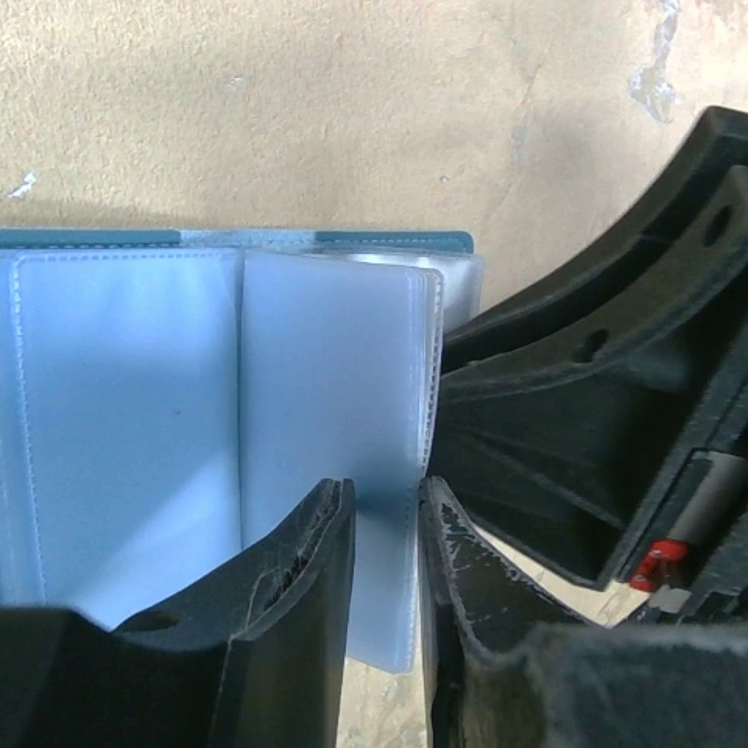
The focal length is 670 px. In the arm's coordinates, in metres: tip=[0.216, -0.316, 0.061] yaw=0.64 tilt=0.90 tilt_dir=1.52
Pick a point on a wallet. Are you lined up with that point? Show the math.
Wallet: at (141, 377)
Spot straight below the gripper: (385, 493)
Gap right in the picture ≈ -0.040 m
Gap up in the picture ≈ 0.025 m
Picture right, in the arm's axes = (cos(yaw), sin(yaw)) = (cos(0.64), sin(0.64)) = (0.802, 0.597)
Picture up, in the arm's axes = (-sin(yaw), cos(yaw)) = (-0.597, 0.802)
Move = gap right · picture right + gap up · picture up = -0.040 · (0.802, 0.597) + 0.025 · (-0.597, 0.802) = (-0.047, -0.004) m
Goal = tip + move = (0.216, -0.316) + (-0.047, -0.004) = (0.169, -0.320) m
Length of the move = √((-0.047)² + (-0.004)²) = 0.047 m
Lined up (within 0.02 m)? 0.047 ≥ 0.02, so no
